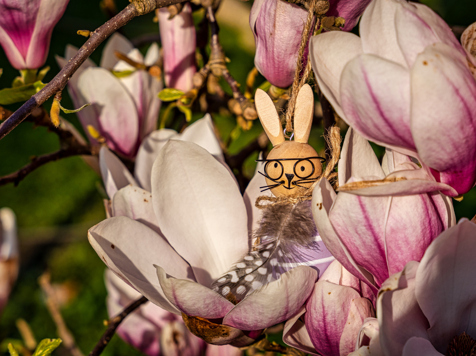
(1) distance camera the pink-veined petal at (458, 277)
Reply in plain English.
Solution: The estimated depth of the pink-veined petal at (458, 277) from the camera is 9.6 in.
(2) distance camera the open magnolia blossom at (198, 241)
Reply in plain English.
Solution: The estimated depth of the open magnolia blossom at (198, 241) from the camera is 12.7 in.
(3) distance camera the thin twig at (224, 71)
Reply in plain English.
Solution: The estimated depth of the thin twig at (224, 71) from the camera is 15.1 in.
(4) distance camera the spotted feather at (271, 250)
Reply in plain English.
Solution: The estimated depth of the spotted feather at (271, 250) from the camera is 11.6 in.
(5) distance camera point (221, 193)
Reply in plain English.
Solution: The estimated depth of point (221, 193) from the camera is 12.6 in.
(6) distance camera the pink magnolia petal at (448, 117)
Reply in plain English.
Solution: The estimated depth of the pink magnolia petal at (448, 117) from the camera is 8.9 in.
